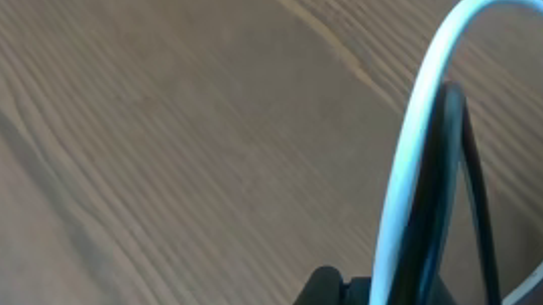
- further back: point (321, 17) or point (9, 289): point (321, 17)
- point (364, 166) depth (from camera): 39.7 centimeters
- point (9, 289) to point (364, 166) dist: 20.0 centimeters
